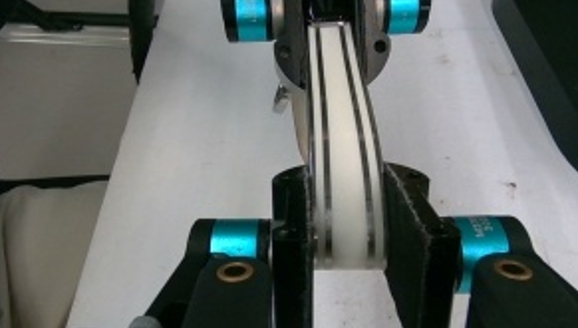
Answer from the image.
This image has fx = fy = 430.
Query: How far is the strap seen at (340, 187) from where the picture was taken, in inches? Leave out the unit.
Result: 3.3
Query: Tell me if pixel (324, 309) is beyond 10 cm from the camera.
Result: yep
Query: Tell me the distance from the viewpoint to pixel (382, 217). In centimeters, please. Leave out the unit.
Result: 8.2
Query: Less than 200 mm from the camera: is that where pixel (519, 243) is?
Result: yep
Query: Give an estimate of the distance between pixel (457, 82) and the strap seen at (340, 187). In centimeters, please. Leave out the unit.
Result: 28.6
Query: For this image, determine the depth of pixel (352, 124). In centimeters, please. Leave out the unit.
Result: 9.6
